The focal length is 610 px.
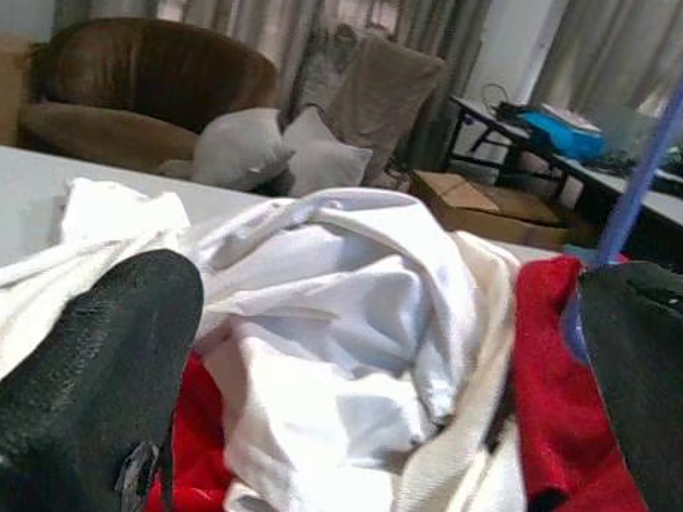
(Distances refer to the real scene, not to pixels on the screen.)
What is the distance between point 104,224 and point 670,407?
0.450m

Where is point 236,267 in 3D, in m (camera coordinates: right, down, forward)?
(-0.054, 0.006, 0.313)

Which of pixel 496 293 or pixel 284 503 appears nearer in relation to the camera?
pixel 284 503

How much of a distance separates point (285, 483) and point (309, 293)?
3.38 inches

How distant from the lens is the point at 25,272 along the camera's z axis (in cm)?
38.1

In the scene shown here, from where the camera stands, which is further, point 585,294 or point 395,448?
point 395,448

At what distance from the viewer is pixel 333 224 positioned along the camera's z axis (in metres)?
0.311

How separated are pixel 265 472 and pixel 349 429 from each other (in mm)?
38

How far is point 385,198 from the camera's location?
0.324 meters

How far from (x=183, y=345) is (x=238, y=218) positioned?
258 mm

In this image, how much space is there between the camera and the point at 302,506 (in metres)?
0.216

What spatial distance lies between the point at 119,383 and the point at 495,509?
0.187 metres

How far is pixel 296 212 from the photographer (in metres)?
0.323

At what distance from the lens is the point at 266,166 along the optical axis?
4.243 feet

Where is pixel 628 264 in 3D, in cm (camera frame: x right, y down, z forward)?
(4.4, 0.1, 9.3)

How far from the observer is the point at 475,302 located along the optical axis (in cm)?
28.8

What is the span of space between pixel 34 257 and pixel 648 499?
0.395m

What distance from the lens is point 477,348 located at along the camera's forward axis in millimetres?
277

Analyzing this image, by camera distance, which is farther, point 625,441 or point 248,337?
point 248,337

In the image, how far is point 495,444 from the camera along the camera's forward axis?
248 mm

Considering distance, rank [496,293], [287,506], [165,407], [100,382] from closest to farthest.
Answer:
1. [100,382]
2. [165,407]
3. [287,506]
4. [496,293]

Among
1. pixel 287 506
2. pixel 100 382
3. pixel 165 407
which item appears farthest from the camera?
pixel 287 506

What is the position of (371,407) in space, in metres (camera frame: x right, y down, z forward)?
(0.012, 0.062, 0.251)
